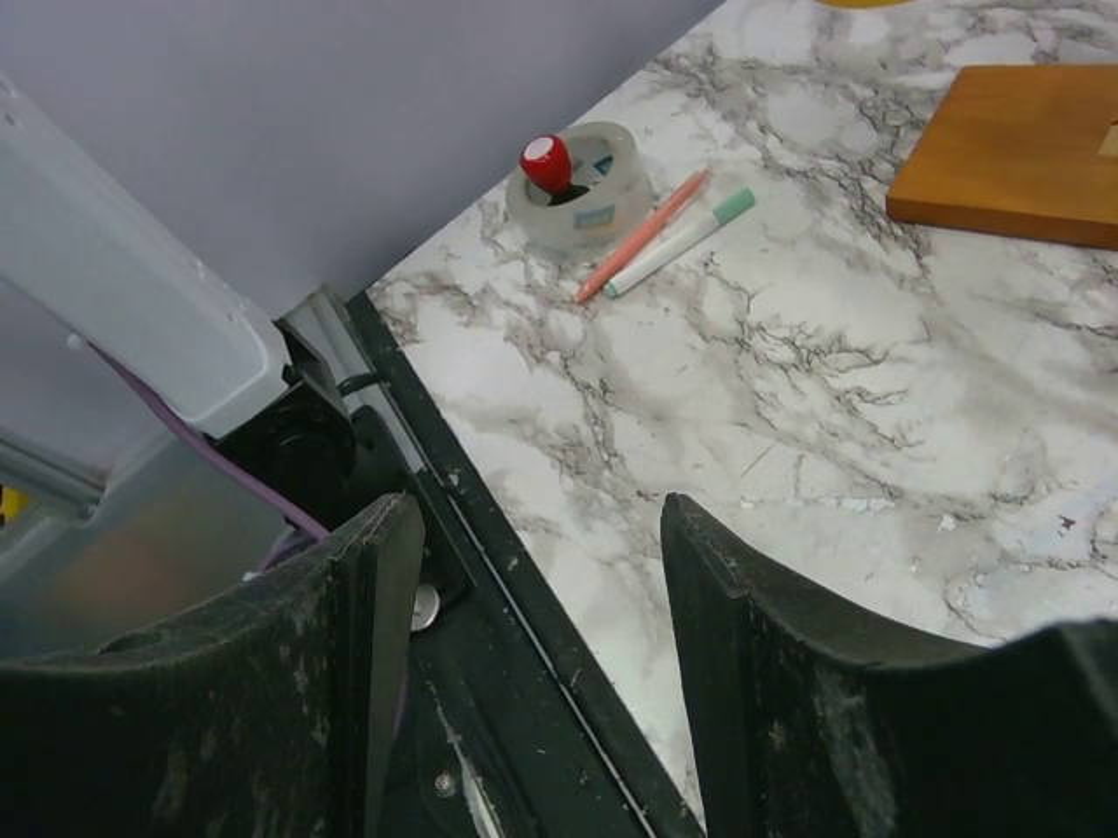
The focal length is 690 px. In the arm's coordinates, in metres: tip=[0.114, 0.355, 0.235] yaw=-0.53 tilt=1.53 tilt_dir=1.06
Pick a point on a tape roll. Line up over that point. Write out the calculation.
Tape roll: at (580, 227)
Where the gripper would land: (754, 734)
Gap right in the image ≈ -0.057 m
Gap up in the image ≈ 0.349 m
Image right, in the arm's axes = (cos(yaw), sin(yaw)) = (cos(-0.53), sin(-0.53)) = (0.863, -0.506)
Image up, in the arm's axes = (-sin(yaw), cos(yaw)) = (0.506, 0.863)
Move = gap right * image right + gap up * image up = -0.057 * (0.863, -0.506) + 0.349 * (0.506, 0.863) = (0.127, 0.330) m
Target = tip + move = (0.114, 0.355) + (0.127, 0.330) = (0.241, 0.685) m
Length of the move = sqrt(0.127^2 + 0.330^2) = 0.354 m
Lined up already (within 0.02 m)? 0.354 >= 0.02, so no
